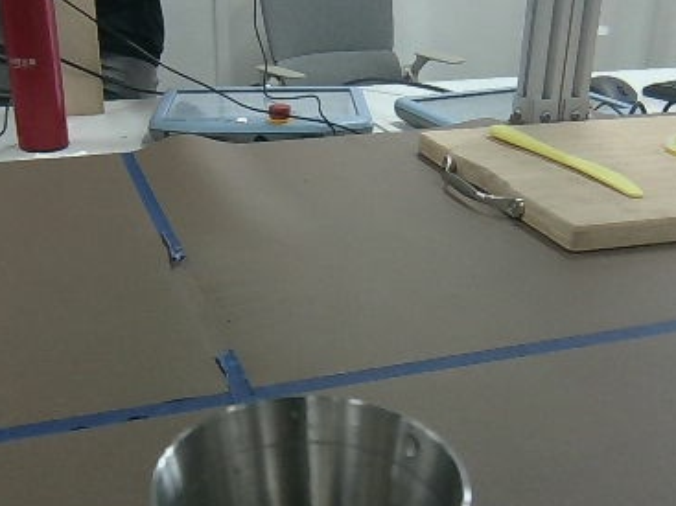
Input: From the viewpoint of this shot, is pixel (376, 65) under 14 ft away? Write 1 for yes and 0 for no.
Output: 1
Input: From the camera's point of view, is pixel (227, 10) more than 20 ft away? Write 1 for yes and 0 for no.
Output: 0
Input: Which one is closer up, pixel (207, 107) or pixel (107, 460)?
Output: pixel (107, 460)
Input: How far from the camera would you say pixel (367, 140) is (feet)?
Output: 2.5 ft
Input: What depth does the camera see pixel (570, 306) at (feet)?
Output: 1.5 ft
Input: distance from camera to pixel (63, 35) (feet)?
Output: 4.0 ft
